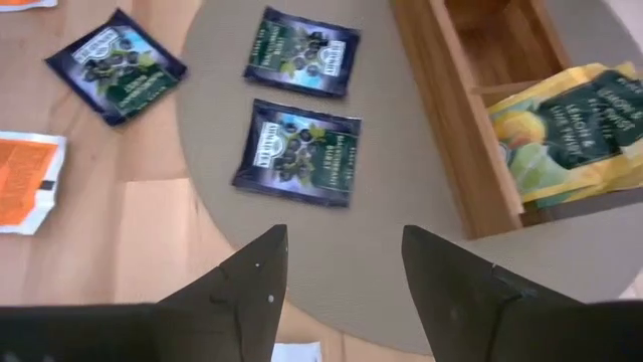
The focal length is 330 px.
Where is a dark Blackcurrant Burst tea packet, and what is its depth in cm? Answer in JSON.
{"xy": [299, 155], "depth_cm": 21.7}
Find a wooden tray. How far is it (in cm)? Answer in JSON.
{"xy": [483, 45], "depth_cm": 25.0}
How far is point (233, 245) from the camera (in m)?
0.20
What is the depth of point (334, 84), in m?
0.23
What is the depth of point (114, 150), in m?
0.21
